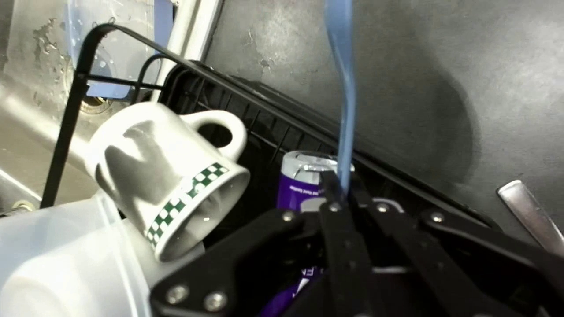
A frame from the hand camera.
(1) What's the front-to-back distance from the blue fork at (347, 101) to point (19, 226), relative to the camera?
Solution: about 63 mm
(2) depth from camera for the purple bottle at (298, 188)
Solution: about 198 mm
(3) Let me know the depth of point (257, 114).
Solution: about 265 mm
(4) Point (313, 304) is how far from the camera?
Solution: about 82 mm
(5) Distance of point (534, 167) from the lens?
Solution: about 240 mm
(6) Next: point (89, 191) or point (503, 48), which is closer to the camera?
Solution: point (503, 48)
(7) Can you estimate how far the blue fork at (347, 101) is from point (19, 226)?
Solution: about 217 mm
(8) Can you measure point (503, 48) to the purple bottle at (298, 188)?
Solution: about 184 mm
